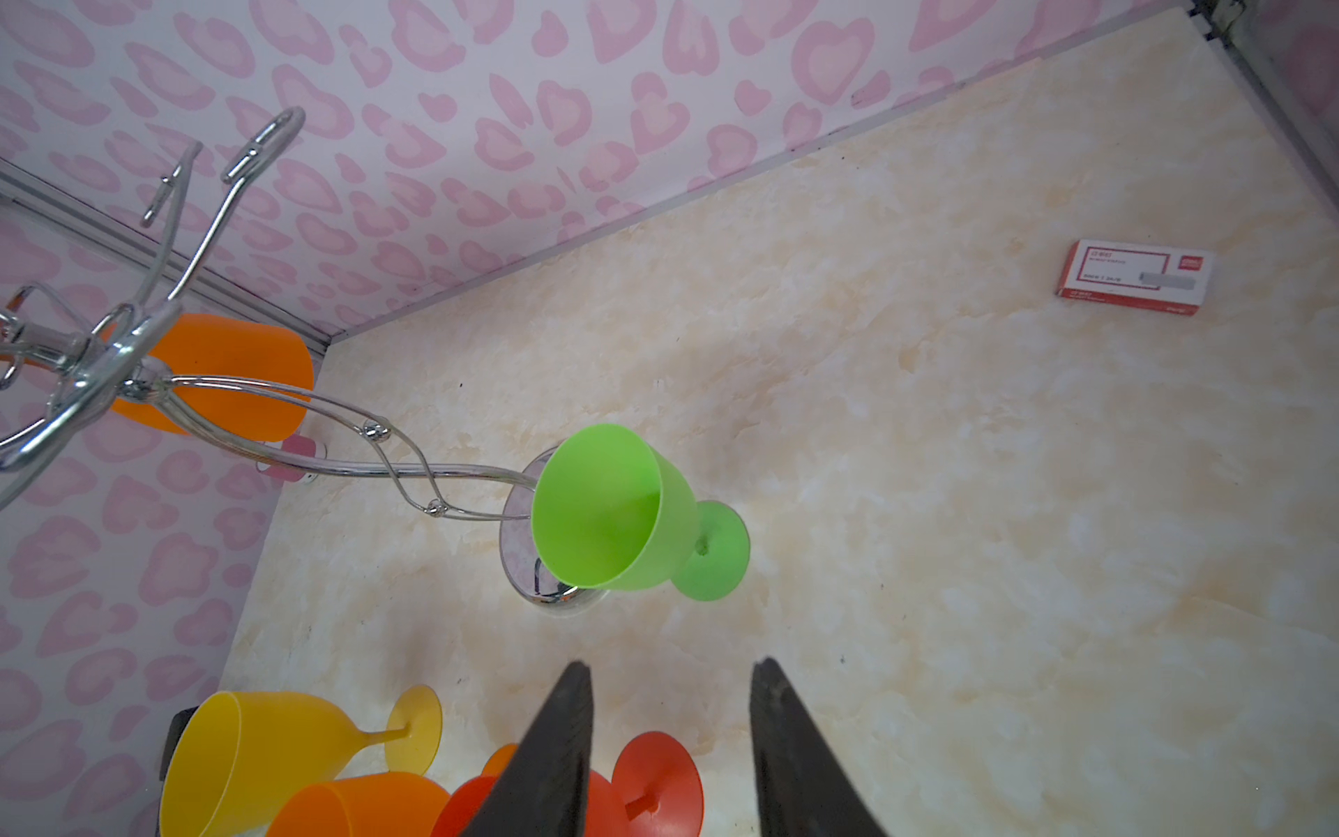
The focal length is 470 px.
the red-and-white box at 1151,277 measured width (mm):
43
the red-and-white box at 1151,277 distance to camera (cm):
31
